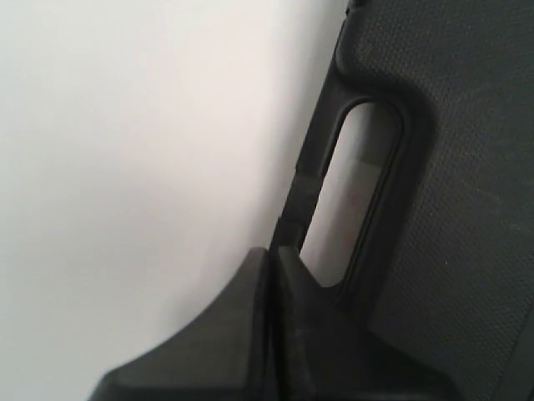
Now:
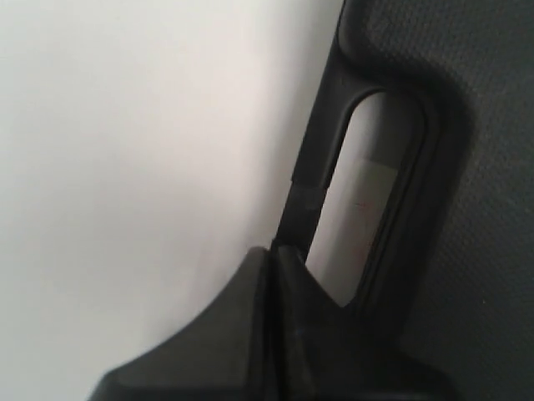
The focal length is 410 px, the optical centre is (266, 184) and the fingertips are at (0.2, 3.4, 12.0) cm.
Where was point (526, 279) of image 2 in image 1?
[480, 244]
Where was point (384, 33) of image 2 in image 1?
[369, 55]
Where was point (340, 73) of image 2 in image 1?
[336, 84]
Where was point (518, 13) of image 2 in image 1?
[468, 42]
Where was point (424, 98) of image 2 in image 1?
[400, 106]
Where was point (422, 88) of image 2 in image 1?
[398, 97]
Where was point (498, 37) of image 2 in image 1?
[454, 59]
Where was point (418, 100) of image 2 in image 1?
[395, 107]
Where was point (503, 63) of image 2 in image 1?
[458, 79]
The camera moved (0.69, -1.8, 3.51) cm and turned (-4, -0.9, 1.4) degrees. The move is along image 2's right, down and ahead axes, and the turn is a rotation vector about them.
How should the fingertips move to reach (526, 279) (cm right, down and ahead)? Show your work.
In image 1: (480, 244)
Lens distortion: small
Without the rotation = (480, 244) rotated by (4, 0.9, -1.4) degrees = (488, 210)
Parallax in y = 210 − 279 = -69 px
Pixels from centre = 210 − 184 = 26 px
Depth = (focal length × move down − pixels from centre × move ahead) ÷ parallax = (410 × (-1.8) − 26 × 3.51) ÷ (-69) = (-738 − 91.26) ÷ (-69) = -829.26 ÷ (-69) = 12.0 cm
Right of the camera = (x − centre x) × depth ÷ focal length = (526 − 266) × 12.0 ÷ 410 = 7.6 cm
Down from the camera = (y − centre y) × depth ÷ focal length = (279 − 184) × 12.0 ÷ 410 = 2.8 cm
Offset = (right, down, depth) − fingertips = (7.6, 2.8, 12.0) − (0.2, 3.4, 12.0) = (7.4, -0.6, 0.0) cm
Between the fingers? no
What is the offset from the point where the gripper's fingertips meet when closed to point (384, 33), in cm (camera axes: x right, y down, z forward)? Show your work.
In image 1: (369, 55)
Lens distortion: small
Without the rotation = (369, 55) rotated by (4, 0.9, -1.4) degrees = (375, 20)
Parallax in y = 20 − 33 = -13 px
Pixels from centre = 20 − 184 = -164 px
Depth = (focal length × move down − pixels from centre × move ahead) ÷ parallax = (410 × (-1.8) − (-164) × 3.51) ÷ (-13) = (-738 − (-575.64)) ÷ (-13) = -162.36 ÷ (-13) = 12.5 cm
Right of the camera = (x − centre x) × depth ÷ focal length = (384 − 266) × 12.5 ÷ 410 = 3.6 cm
Down from the camera = (y − centre y) × depth ÷ focal length = (33 − 184) × 12.5 ÷ 410 = -4.6 cm
Offset = (right, down, depth) − fingertips = (3.6, -4.6, 12.5) − (0.2, 3.4, 12.0) = (3.4, -8.0, 0.5) cm
Between the fingers? no
